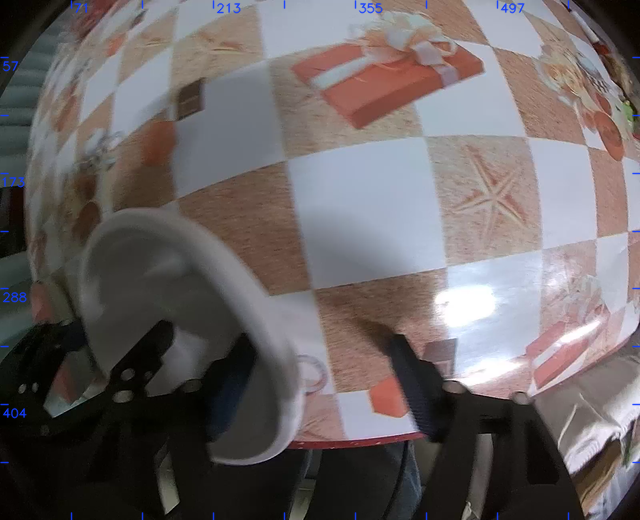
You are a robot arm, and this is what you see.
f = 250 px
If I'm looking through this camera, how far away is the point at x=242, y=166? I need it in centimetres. 10.4 centimeters
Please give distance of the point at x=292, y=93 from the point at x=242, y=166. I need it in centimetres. 4.3 centimeters
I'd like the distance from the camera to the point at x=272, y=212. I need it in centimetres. 10.8 centimeters
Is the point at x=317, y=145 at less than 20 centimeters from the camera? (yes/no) Yes
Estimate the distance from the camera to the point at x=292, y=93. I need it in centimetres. 9.2 centimeters
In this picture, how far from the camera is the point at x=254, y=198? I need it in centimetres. 10.7 centimeters
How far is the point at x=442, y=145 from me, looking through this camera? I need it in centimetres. 9.0 centimeters
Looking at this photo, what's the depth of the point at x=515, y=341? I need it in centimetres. 10.6 centimeters
